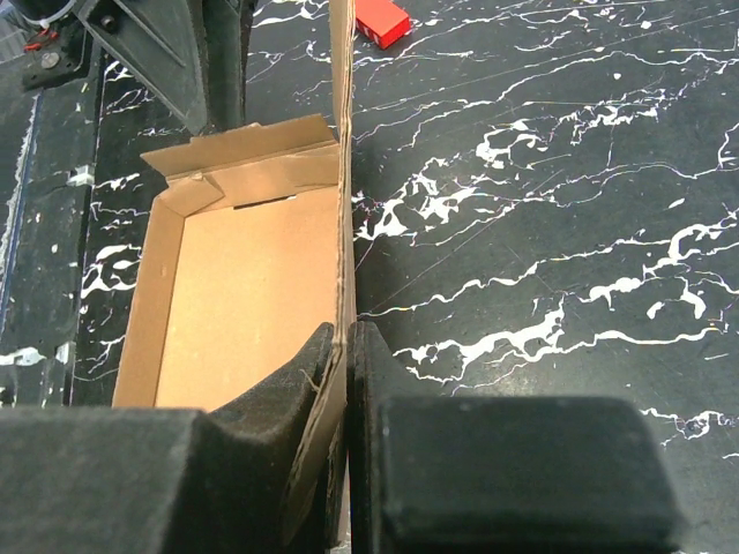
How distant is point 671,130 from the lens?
285 mm

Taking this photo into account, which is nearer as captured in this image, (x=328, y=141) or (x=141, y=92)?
(x=328, y=141)

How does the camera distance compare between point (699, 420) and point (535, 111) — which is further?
point (535, 111)

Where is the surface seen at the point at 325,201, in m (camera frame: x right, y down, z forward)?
(-0.031, -0.054, 0.308)

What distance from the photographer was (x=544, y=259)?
274mm

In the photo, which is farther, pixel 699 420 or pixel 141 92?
pixel 141 92

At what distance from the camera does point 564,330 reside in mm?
257

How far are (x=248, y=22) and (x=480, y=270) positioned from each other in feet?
0.706

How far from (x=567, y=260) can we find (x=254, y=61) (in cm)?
30.5

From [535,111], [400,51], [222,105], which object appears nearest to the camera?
[222,105]

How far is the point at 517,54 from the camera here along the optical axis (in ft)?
1.087

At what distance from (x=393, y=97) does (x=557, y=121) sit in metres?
0.119

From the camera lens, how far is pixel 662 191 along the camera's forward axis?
27.3 centimetres

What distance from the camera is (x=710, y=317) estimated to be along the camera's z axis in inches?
9.55

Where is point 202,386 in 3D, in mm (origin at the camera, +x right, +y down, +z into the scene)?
(-102, 64, 275)

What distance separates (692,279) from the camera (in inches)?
9.90

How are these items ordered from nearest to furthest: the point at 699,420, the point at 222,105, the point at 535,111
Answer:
1. the point at 699,420
2. the point at 222,105
3. the point at 535,111

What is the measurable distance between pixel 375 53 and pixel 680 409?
12.62 inches

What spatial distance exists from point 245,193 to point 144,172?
11.6 centimetres

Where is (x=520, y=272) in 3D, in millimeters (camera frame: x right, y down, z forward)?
(90, -5, 274)

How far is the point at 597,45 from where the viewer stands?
32.0 cm

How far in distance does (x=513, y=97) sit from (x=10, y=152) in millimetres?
445

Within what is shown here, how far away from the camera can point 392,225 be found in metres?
0.304
